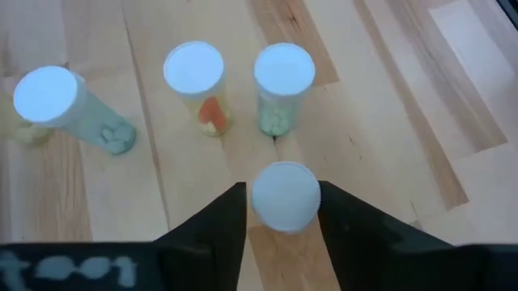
Q1. A vertical line sweeps across the photo from left to right. Which does it reach last, the white cap at x=286, y=186 or the pill bottle at x=193, y=64?
A1. the white cap

Q2. If I want to set a napkin beside the pill bottle at x=193, y=64 on the side away from the white cap at x=286, y=186, which side of the pill bottle at x=193, y=64 is that in the image, left or right?
A2. left

